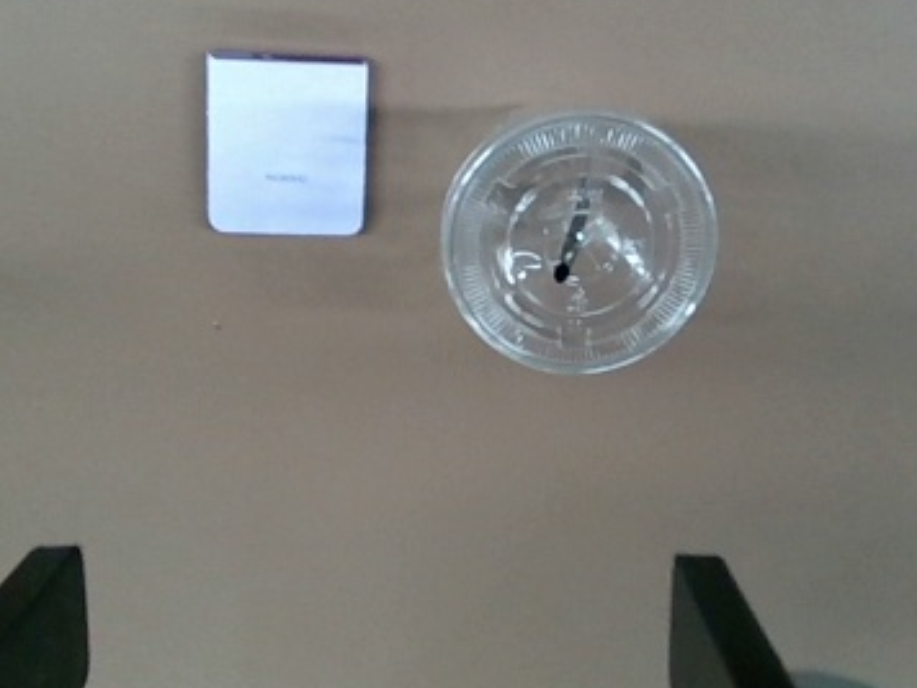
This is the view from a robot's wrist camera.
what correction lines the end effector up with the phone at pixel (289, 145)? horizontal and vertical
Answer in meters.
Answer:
Left 0.066 m / up 0.056 m
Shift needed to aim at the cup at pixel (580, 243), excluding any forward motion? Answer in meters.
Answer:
Right 0.058 m / up 0.026 m
